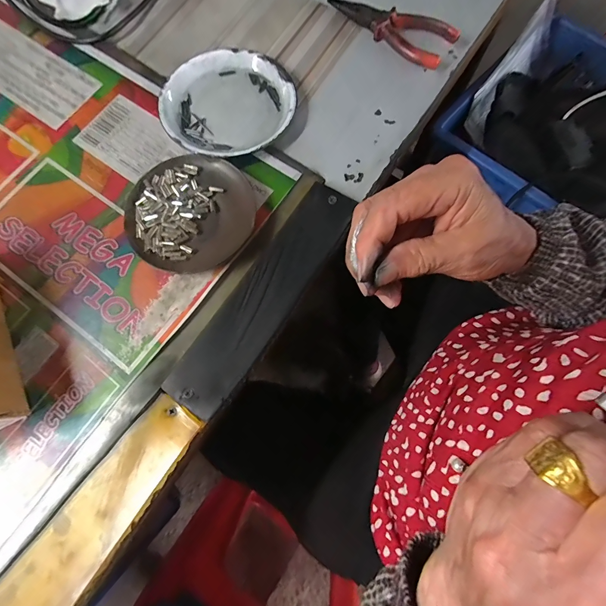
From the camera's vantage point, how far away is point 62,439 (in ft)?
0.86

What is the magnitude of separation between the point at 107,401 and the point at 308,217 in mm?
230

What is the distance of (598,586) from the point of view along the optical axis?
82 mm

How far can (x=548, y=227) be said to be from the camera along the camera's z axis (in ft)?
0.73

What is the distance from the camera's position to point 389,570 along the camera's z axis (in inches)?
7.86

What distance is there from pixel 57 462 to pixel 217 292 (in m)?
0.18

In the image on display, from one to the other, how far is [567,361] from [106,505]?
13.74 inches

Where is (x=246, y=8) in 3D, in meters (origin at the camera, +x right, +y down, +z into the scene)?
(-0.065, -0.340, 0.379)

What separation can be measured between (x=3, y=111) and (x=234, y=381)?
1.254 feet

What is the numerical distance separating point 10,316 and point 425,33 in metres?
0.50

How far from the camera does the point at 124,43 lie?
372 mm

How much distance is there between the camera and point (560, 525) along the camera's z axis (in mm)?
94

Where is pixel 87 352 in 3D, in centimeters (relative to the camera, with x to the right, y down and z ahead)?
(-18.3, 4.2, 28.3)

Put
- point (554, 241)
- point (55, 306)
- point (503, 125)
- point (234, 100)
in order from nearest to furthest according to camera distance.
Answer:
point (554, 241), point (55, 306), point (234, 100), point (503, 125)

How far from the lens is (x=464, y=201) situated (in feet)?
0.57

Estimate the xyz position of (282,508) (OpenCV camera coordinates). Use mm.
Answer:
(-28, 288, 468)

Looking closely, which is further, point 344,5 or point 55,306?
point 344,5

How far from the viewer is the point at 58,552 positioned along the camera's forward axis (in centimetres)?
24.6

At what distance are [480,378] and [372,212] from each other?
209mm

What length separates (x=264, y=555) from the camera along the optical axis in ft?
2.67

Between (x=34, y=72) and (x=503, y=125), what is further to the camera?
(x=503, y=125)

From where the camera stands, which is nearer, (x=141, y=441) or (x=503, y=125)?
(x=141, y=441)

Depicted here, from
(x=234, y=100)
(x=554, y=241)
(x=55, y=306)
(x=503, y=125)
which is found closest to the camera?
(x=554, y=241)
